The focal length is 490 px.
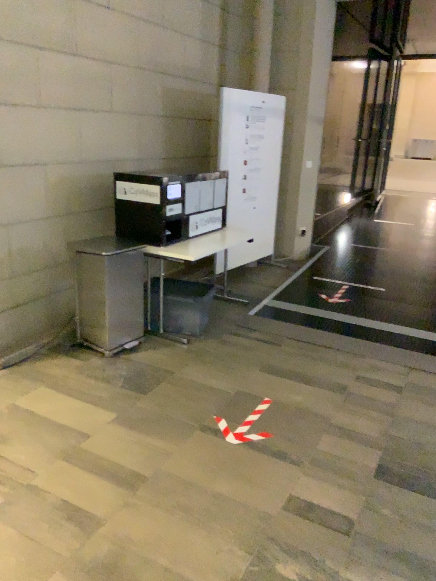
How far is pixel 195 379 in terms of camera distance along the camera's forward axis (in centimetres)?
319

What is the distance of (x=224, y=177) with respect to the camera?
4.51 m

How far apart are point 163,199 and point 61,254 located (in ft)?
3.19

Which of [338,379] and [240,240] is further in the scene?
[240,240]

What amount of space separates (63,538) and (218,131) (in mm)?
3916

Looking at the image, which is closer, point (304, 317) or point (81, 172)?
point (81, 172)

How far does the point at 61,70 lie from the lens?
3549 millimetres

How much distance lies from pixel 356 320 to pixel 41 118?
2.97 m

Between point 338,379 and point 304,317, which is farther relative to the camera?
point 304,317

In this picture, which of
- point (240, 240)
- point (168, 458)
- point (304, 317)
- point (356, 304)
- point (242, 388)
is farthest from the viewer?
point (240, 240)

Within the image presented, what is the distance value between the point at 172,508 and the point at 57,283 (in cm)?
229

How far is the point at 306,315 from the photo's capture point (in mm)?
4242

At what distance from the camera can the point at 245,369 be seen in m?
3.33

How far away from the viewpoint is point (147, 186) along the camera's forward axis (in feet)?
12.0

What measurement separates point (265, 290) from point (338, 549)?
2979 mm

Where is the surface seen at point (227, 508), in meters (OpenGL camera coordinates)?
(0.04, -0.97, -2.10)

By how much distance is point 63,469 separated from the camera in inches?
89.7

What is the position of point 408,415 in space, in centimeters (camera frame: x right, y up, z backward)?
(113, -77, -287)

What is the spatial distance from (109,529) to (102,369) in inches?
54.5

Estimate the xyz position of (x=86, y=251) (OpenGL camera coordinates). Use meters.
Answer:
(-0.90, 0.22, -3.36)

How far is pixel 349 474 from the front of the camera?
92.2 inches

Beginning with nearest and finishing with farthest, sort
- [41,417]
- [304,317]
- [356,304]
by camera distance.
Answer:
[41,417]
[304,317]
[356,304]

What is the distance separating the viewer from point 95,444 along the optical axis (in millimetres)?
2467
